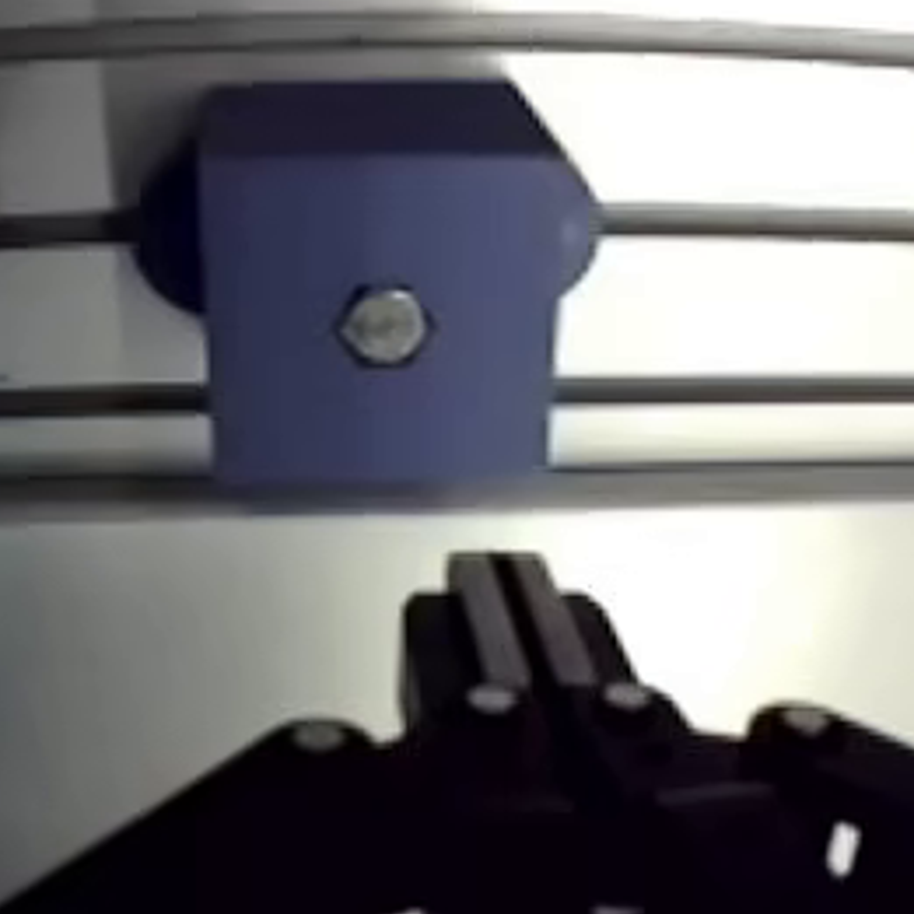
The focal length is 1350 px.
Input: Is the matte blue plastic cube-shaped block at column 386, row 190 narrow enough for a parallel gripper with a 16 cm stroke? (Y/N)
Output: Y.
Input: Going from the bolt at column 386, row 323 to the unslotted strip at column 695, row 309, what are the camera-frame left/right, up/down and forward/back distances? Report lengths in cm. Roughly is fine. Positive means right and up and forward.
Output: [9, 1, 7]
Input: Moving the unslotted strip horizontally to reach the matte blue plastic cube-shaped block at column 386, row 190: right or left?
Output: left
